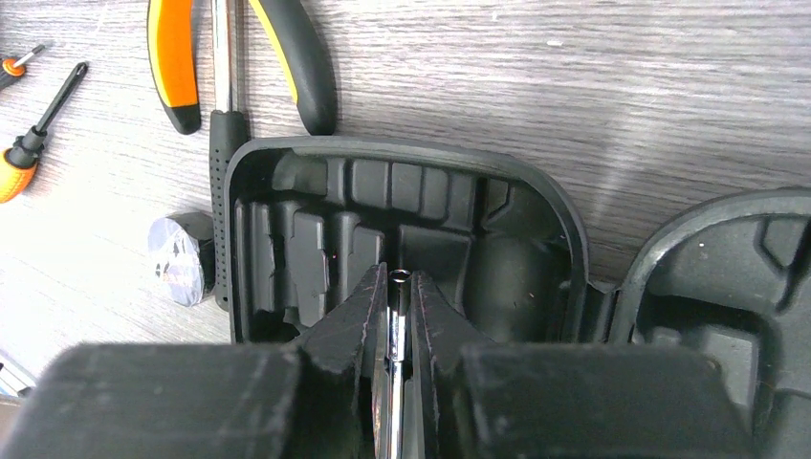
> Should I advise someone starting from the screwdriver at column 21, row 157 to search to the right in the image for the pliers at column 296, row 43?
Yes
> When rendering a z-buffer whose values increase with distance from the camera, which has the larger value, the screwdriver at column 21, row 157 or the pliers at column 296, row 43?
The screwdriver
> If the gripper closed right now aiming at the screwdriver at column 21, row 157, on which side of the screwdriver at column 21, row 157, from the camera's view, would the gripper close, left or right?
Right
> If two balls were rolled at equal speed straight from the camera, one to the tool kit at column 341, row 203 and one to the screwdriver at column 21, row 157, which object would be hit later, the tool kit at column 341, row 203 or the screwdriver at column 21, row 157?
The screwdriver
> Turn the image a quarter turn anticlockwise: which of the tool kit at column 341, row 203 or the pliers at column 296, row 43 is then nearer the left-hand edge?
The pliers
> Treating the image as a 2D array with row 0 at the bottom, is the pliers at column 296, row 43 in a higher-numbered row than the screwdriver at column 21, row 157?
Yes
